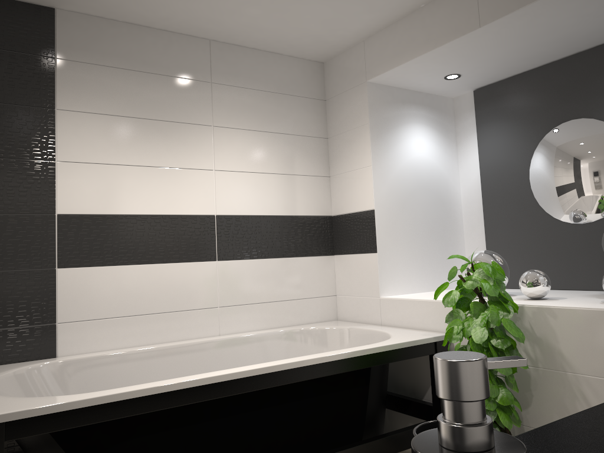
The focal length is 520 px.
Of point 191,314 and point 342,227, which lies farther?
point 342,227

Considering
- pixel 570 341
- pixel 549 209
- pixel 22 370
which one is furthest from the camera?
pixel 549 209

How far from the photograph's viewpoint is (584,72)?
3050 millimetres

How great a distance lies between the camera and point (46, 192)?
8.87ft

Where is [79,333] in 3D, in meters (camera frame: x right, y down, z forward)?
(-1.16, 0.65, 2.72)

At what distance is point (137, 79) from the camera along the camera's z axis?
303 cm

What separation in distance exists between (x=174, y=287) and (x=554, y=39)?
8.35 ft

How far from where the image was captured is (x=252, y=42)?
340cm

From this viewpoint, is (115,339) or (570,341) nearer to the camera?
(570,341)

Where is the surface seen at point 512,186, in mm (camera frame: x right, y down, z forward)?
(1383, -149, 3438)

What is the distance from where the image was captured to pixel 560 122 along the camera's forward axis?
317cm

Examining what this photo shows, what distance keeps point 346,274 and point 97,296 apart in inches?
62.9

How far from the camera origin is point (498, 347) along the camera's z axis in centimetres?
223

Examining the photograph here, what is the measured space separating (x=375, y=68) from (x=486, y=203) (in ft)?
3.95

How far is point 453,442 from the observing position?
11.3 inches

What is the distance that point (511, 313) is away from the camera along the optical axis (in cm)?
228

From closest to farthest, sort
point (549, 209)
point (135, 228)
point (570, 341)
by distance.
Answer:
point (570, 341), point (135, 228), point (549, 209)

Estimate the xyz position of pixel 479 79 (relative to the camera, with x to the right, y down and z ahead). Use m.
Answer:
(1.19, -0.87, 3.50)

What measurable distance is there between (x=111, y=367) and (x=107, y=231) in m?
0.71

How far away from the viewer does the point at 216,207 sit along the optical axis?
127 inches

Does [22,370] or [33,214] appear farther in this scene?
[33,214]

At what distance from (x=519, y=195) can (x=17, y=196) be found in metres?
2.94

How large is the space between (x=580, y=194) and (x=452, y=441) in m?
3.14
